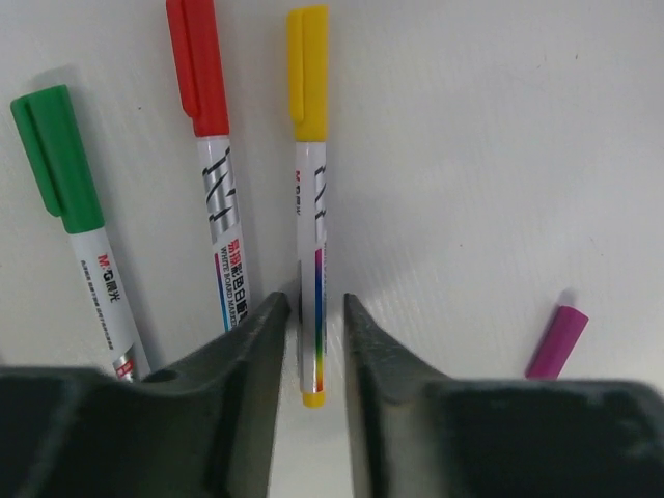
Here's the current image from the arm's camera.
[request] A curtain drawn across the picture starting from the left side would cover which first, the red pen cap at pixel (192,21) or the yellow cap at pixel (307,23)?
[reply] The red pen cap
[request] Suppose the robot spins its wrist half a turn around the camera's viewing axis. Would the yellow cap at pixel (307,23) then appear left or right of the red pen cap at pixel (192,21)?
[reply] Left
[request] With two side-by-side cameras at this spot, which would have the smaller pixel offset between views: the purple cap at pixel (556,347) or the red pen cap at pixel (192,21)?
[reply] The purple cap
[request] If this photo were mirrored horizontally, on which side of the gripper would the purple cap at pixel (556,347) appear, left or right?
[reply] Left
